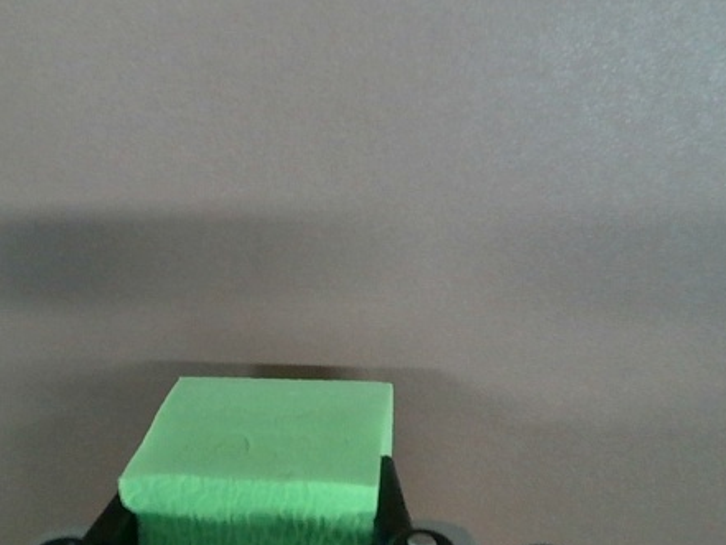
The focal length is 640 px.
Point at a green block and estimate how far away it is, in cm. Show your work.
Pixel: (249, 484)
Opposite edges: (134, 512), (374, 512)
Span in the image = 374 − 134 = 240 px
Real span ≈ 4.9 cm
Distance from the camera = focal length × real span / span in the image = 640 × 4.9 / 240 = 13.1 cm
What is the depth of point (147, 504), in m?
0.13
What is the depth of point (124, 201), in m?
0.21
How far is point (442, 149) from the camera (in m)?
0.20
